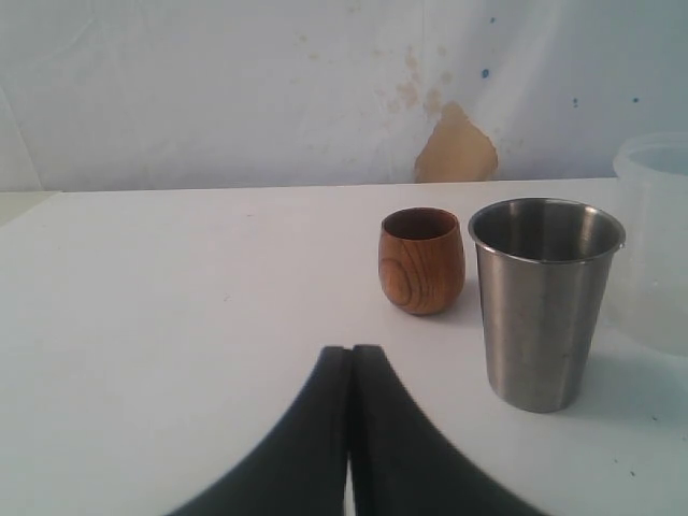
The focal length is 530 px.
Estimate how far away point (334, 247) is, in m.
0.58
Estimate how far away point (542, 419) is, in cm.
34.7
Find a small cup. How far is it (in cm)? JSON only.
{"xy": [421, 263], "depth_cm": 42.1}
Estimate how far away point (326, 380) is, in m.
0.10
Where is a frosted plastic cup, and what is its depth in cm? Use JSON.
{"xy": [648, 280], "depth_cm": 38.1}
